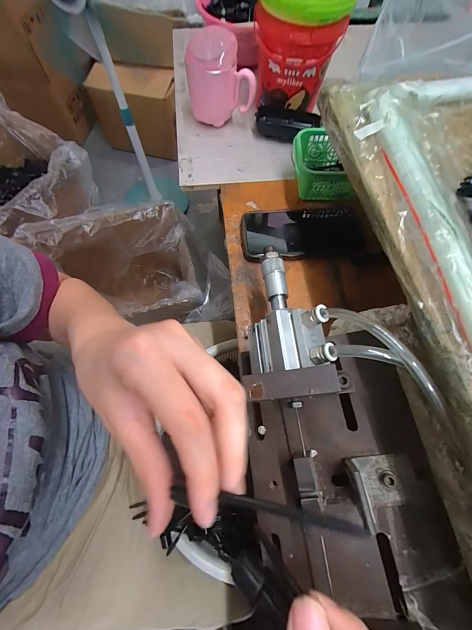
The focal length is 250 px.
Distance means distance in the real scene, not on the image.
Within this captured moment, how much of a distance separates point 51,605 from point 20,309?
1.147ft

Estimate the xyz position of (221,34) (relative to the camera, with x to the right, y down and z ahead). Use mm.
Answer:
(-22, -421, 372)

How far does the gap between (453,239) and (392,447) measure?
16.9 centimetres

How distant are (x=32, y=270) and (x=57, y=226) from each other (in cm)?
53.6

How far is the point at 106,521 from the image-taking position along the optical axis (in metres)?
0.34

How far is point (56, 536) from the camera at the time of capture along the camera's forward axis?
29.2 centimetres

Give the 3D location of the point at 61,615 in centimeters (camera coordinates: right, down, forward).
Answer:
(-20.3, 35.0, 28.8)

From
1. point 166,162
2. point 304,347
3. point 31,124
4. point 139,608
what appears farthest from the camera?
point 166,162

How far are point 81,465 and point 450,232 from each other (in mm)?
444

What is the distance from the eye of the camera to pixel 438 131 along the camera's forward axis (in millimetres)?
227

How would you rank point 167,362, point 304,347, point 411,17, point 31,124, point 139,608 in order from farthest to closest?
point 31,124 > point 411,17 > point 139,608 > point 304,347 > point 167,362

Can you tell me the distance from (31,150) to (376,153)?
128.2 centimetres

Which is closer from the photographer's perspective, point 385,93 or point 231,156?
point 385,93

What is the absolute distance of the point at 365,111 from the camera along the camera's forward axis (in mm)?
234

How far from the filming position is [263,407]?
0.812ft

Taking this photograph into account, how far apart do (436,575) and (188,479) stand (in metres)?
0.21

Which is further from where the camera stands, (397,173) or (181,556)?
(181,556)

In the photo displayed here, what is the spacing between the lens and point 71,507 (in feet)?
0.99

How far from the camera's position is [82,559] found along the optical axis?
31.1cm

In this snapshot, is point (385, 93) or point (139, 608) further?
point (139, 608)

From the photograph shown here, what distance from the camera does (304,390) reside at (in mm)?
177

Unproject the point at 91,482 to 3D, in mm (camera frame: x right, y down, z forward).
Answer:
(-185, 215, 317)

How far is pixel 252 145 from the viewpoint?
1.382 feet
